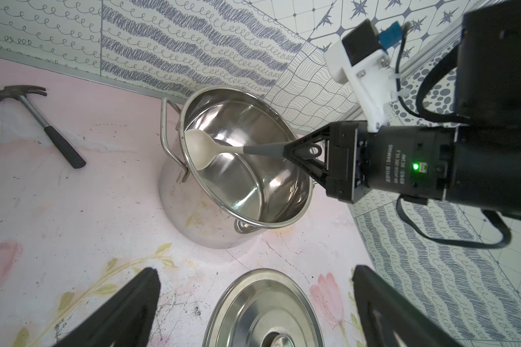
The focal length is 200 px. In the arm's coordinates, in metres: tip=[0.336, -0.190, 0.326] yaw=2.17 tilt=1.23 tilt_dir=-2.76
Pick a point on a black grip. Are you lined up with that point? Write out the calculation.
Black grip: pixel (64, 147)
Spot straight below the gripper: (147, 325)
Offset right in the picture ≈ -0.199 m
Offset up in the picture ≈ 0.212 m
Picture right, in the arm's axes = (cos(yaw), sin(yaw)) = (cos(2.17), sin(2.17)) = (-0.564, 0.826)
Picture up, in the arm's axes = (-sin(yaw), cos(yaw)) = (-0.826, -0.564)
Move = offset right × picture right + offset up × picture up = -0.199 × (-0.564, 0.826) + 0.212 × (-0.826, -0.564) = (-0.063, -0.284) m
New position = tip + move = (0.336, -0.190) + (-0.063, -0.284) = (0.273, -0.474) m
Length of the move = √((-0.063)² + (-0.284)²) = 0.291 m
Lined up (within 0.02 m)? 0.291 ≥ 0.02, so no
